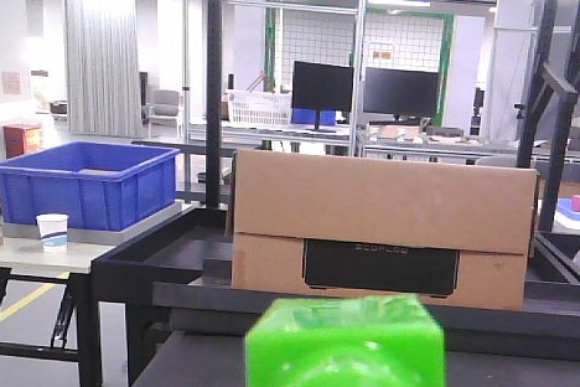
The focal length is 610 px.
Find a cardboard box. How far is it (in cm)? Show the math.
Position in the image: (326, 226)
Edges: (235, 219), (529, 240)
Size in pixels = √((529 − 235)² + (240 − 219)²) = 295 px
Physical size ≈ 44.6 cm
Depth = focal length × physical size ÷ size in pixels = 610 × 44.6 ÷ 295 = 92.2 cm
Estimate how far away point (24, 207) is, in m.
1.493
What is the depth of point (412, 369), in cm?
8.5
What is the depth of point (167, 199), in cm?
178.4
